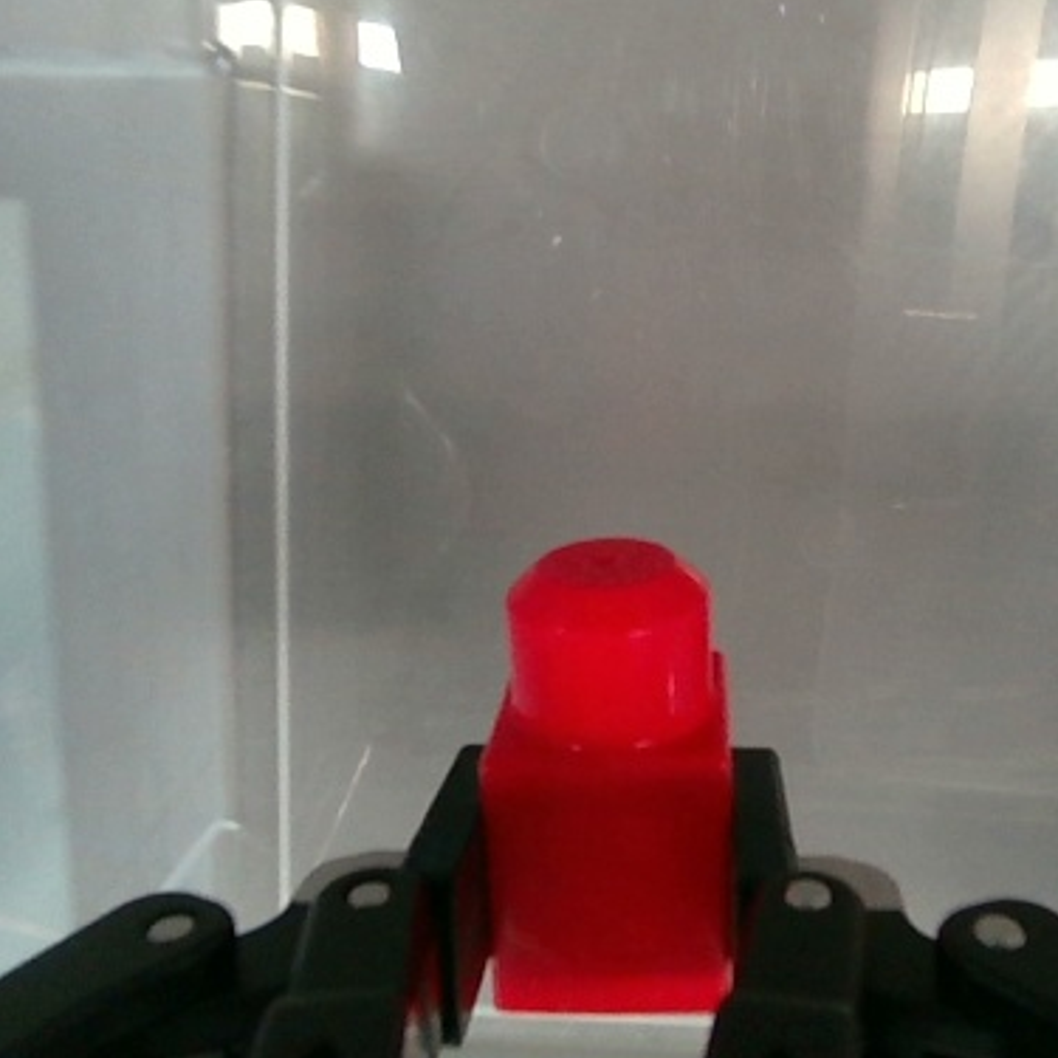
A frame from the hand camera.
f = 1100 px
Tell me how long the small bright red plastic block is, end to end. Reply in plain English.
Answer:
Roughly 59 mm at its longest.
what is distance of the small bright red plastic block to the camera
Reply in plain English.
Answer:
Estimated at 130 mm.
Is the small bright red plastic block more than 16 mm in width? True or false?
Answer:
True
